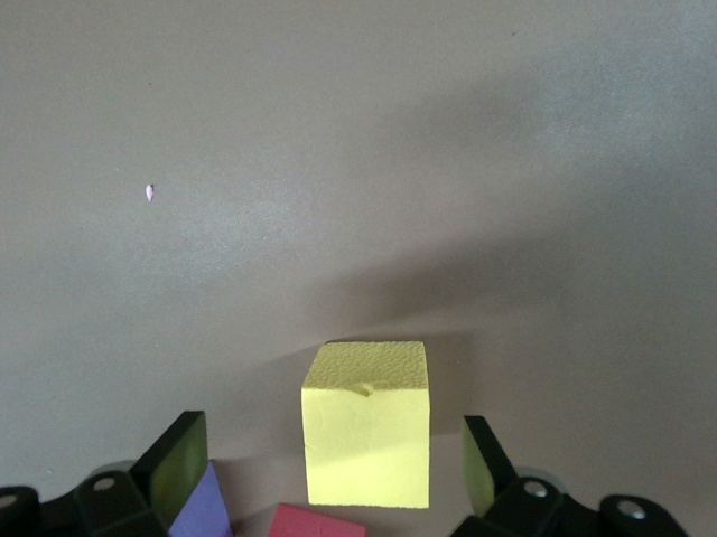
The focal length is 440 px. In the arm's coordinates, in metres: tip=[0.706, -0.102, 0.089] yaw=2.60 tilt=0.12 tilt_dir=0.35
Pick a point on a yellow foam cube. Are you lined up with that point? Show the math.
Yellow foam cube: pixel (364, 391)
Where the gripper would land: (345, 395)
Gap right in the image ≈ 0.009 m
Gap up in the image ≈ 0.001 m
Image right, in the arm's axes = (cos(yaw), sin(yaw)) = (cos(2.60), sin(2.60)) = (-0.857, 0.516)
Image up, in the arm's axes = (-sin(yaw), cos(yaw)) = (-0.516, -0.857)
Move = gap right × image right + gap up × image up = 0.009 × (-0.857, 0.516) + 0.001 × (-0.516, -0.857) = (-0.008, 0.004) m
New position = tip + move = (0.706, -0.102) + (-0.008, 0.004) = (0.698, -0.098) m
Length of the move = √((-0.008)² + 0.004²) = 0.009 m
Lined up (within 0.02 m)? 0.009 < 0.02, so yes
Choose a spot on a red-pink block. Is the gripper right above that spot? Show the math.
Red-pink block: pixel (292, 520)
Where the gripper would land: (345, 395)
Gap right in the image ≈ -0.043 m
Gap up in the image ≈ -0.113 m
Image right, in the arm's axes = (cos(yaw), sin(yaw)) = (cos(2.60), sin(2.60)) = (-0.857, 0.516)
Image up, in the arm's axes = (-sin(yaw), cos(yaw)) = (-0.516, -0.857)
Move = gap right × image right + gap up × image up = -0.043 × (-0.857, 0.516) + (-0.113) × (-0.516, -0.857) = (0.095, 0.075) m
New position = tip + move = (0.706, -0.102) + (0.095, 0.075) = (0.801, -0.027) m
Length of the move = √(0.095² + 0.075²) = 0.121 m
Lined up (within 0.02 m)? 0.121 ≥ 0.02, so no
